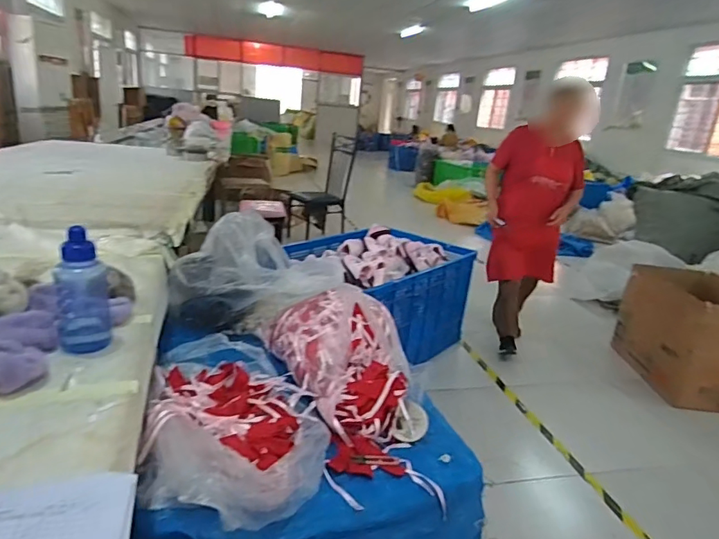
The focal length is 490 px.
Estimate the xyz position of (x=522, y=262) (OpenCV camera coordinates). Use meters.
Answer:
(0.844, -0.036, 2.533)

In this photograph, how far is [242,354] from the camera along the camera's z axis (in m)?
1.21

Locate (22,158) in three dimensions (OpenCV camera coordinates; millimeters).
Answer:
(-1657, -546, 2402)

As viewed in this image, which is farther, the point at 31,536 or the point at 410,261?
the point at 410,261

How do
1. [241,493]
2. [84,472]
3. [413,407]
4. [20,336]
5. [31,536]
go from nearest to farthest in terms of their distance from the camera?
[31,536] < [84,472] < [241,493] < [20,336] < [413,407]

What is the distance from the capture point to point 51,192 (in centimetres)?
197.7

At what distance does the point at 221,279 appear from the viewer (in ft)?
4.53

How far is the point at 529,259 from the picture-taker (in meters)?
2.52

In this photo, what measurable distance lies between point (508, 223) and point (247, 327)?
156.0cm

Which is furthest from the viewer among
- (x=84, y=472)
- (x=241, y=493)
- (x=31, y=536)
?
(x=241, y=493)

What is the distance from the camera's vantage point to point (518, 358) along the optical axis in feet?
8.35

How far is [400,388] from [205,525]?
0.50 meters

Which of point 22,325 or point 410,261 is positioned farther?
point 410,261

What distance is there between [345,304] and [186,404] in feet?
1.52

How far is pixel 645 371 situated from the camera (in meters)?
2.51

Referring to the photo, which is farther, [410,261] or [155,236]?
[410,261]

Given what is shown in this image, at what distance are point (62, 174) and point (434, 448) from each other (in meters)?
2.08

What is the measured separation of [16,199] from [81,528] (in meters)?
1.68

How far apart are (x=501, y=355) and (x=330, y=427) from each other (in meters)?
1.72

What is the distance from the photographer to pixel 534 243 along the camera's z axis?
248.0 cm

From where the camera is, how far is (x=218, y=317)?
142.5 centimetres

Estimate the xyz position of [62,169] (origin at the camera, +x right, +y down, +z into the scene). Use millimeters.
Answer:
(-1403, -474, 2312)

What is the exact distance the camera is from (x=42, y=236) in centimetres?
150.2
